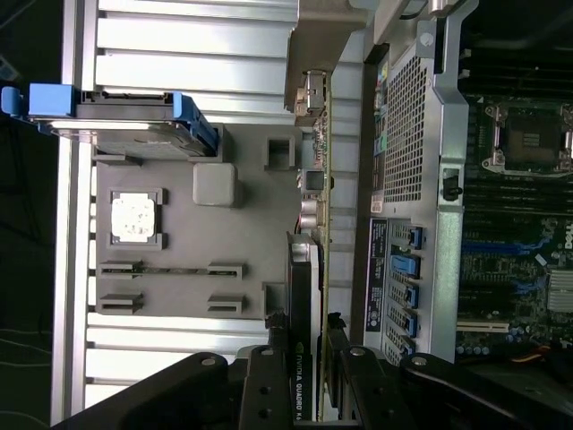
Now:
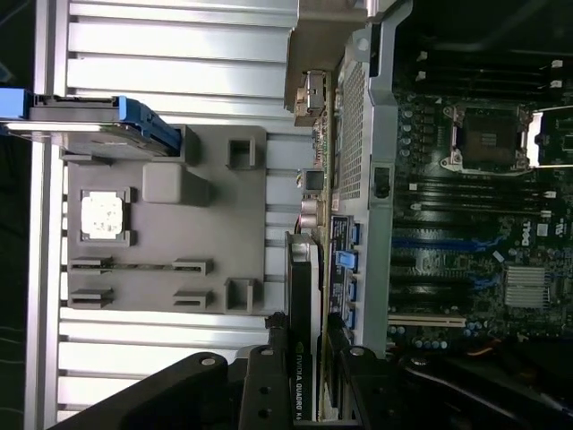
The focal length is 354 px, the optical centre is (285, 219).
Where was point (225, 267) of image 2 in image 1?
[259, 271]
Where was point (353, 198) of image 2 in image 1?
[408, 200]
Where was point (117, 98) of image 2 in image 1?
[170, 95]
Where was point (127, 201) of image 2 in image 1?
[159, 202]
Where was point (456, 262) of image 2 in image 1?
[497, 265]
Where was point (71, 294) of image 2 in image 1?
[100, 299]
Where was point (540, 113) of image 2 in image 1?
out of view
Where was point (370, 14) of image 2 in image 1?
[436, 8]
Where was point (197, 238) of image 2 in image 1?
[230, 241]
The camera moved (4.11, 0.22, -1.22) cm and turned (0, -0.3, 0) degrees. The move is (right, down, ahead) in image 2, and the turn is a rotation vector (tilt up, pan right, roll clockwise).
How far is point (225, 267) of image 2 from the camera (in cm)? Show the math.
Match in image 1: (259, 271)
Lens distortion: small
With the camera's turn undone = (259, 271) rotated by (0, 0.3, 0) degrees = (261, 271)
Disparity in x = 261 − 225 = 36 px
Pixels from centre = 261 − 285 = -24 px
Depth = (focal length × move right − pixels from centre × move ahead) / disparity = (354 × 4.11 − (-24) × (-1.22)) / 36 = (1454.94 − 29.28) / 36 = 1425.66 / 36 = 39.6 cm
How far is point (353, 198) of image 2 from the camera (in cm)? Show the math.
Match in image 1: (408, 200)
Lens distortion: small
With the camera's turn undone = (408, 200) rotated by (0, 0.3, 0) degrees = (410, 200)
Disparity in x = 410 − 353 = 57 px
Pixels from centre = 410 − 285 = 125 px
Depth = (focal length × move right − pixels from centre × move ahead) / disparity = (354 × 4.11 − 125 × (-1.22)) / 57 = (1454.94 − (-152.5)) / 57 = 1607.44 / 57 = 28.2 cm
